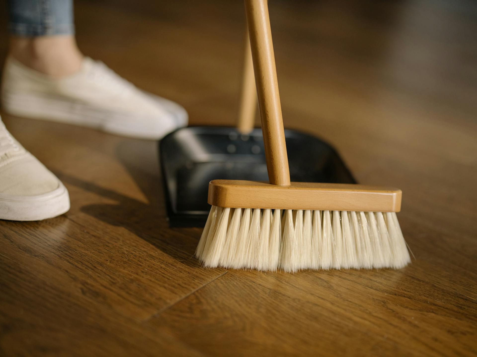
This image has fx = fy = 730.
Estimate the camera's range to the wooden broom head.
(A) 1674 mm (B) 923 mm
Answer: (B)
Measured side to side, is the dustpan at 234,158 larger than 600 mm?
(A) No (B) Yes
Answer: (A)
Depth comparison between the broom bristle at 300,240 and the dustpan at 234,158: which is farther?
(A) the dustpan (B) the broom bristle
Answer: (A)
